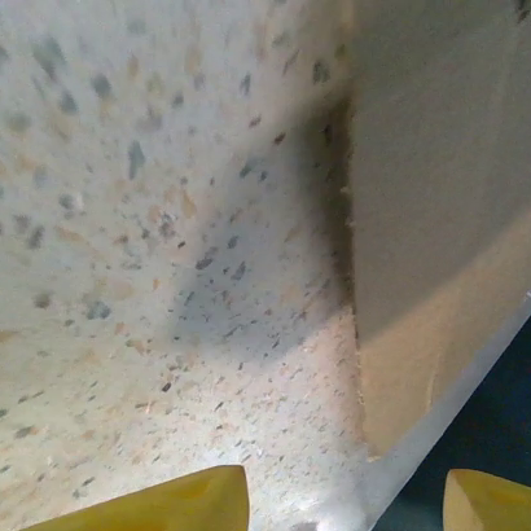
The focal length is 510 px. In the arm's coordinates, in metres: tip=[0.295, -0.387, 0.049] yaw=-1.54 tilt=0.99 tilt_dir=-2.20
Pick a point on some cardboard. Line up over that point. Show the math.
Cardboard: pixel (510, 119)
Where the gripper would land: (215, 380)
Offset right in the picture ≈ 0.096 m
Offset up in the picture ≈ 0.013 m
Picture right, in the arm's axes = (cos(yaw), sin(yaw)) = (cos(-1.54), sin(-1.54)) = (0.031, -1.000)
Picture up, in the arm's axes = (-sin(yaw), cos(yaw)) = (1.000, 0.031)
Move = offset right × picture right + offset up × picture up = 0.096 × (0.031, -1.000) + 0.013 × (1.000, 0.031) = (0.016, -0.096) m
New position = tip + move = (0.295, -0.387) + (0.016, -0.096) = (0.311, -0.483) m
Length of the move = √(0.016² + (-0.096)²) = 0.097 m
Lined up before moving (within 0.02 m)? 0.097 ≥ 0.02, so no
